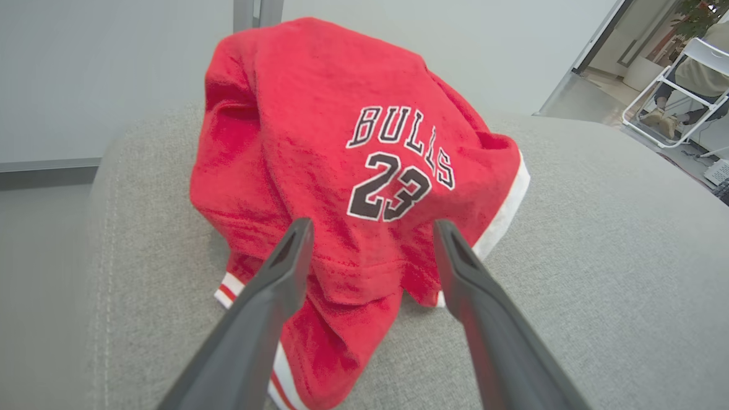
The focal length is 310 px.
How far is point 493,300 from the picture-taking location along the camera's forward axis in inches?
2.96

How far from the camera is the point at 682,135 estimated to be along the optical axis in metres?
2.255

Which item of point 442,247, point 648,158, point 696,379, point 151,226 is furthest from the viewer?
point 648,158

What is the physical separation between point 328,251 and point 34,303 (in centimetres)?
56.4

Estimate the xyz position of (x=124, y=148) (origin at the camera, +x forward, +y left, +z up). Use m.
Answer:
(0.261, 0.213, 0.050)

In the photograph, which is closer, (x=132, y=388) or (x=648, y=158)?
(x=132, y=388)

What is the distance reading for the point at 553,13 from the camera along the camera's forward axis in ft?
2.556

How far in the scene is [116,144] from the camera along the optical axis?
0.881ft

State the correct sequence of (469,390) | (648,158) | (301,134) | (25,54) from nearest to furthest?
(301,134) < (469,390) < (25,54) < (648,158)

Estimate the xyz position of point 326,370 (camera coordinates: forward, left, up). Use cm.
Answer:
(13.3, 1.7, -7.3)

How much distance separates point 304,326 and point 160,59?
56.4cm

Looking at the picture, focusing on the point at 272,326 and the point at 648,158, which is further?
the point at 648,158

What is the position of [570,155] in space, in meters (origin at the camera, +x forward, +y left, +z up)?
(0.475, -0.325, 0.077)

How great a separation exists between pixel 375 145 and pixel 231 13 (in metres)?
0.513

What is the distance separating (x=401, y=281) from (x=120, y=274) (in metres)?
0.176

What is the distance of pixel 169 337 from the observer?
16.1 centimetres

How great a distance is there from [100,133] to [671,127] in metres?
3.442

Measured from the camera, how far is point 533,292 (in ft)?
0.816

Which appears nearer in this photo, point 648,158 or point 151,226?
point 151,226

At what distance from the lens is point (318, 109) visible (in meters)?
0.149

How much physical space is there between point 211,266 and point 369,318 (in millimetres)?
108

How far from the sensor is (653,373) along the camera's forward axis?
226 mm

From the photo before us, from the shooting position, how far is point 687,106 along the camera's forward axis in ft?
7.039
